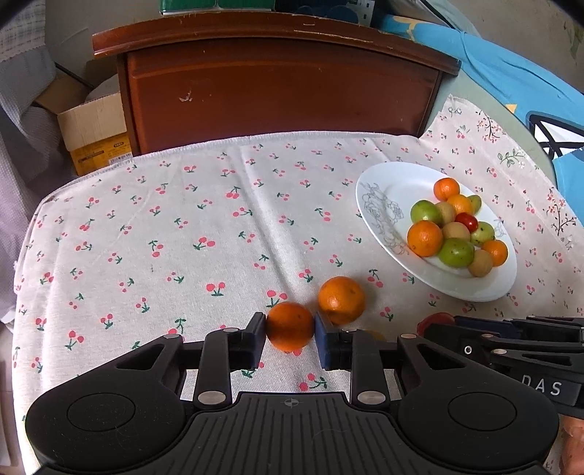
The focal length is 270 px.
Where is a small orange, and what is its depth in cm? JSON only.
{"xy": [289, 326], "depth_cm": 13.7}
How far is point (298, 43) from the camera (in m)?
0.24
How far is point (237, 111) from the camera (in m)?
0.28
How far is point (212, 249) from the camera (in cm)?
21.1
